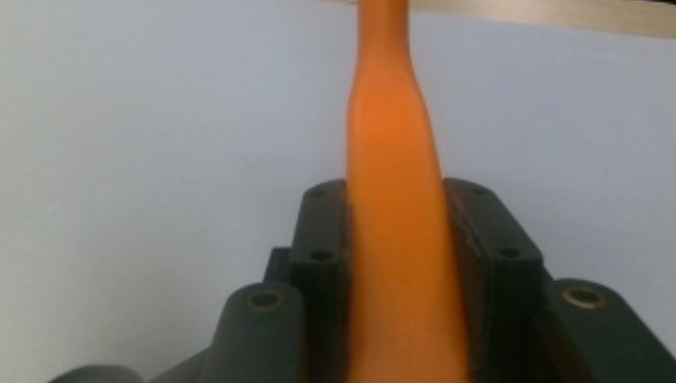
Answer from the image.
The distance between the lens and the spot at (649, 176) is 213 mm.
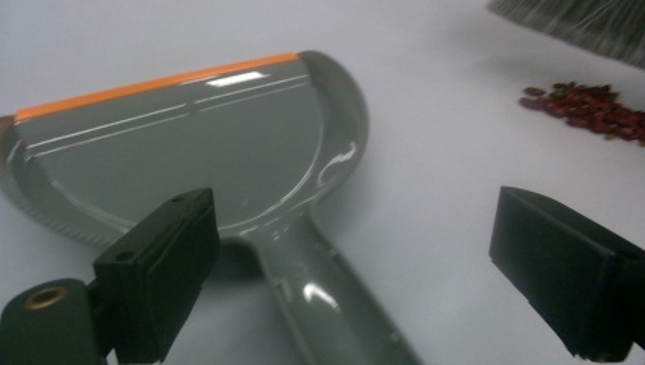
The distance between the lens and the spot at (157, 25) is 262 mm.
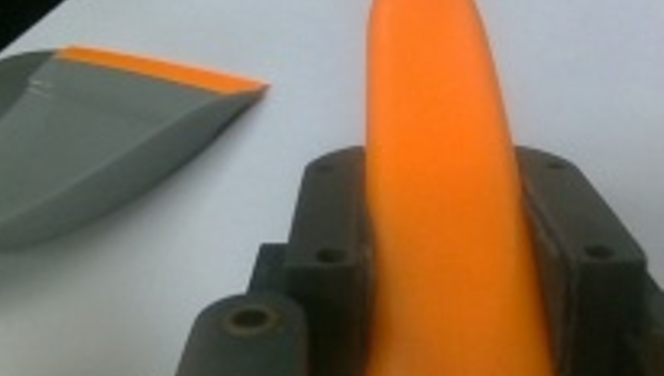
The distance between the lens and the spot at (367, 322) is 83 mm.
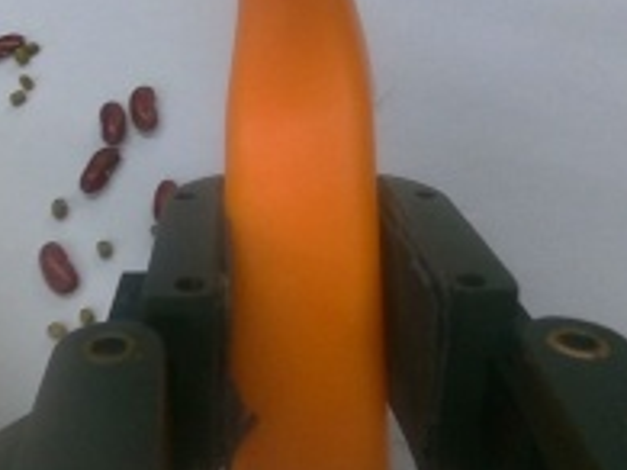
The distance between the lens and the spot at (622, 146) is 198 mm.
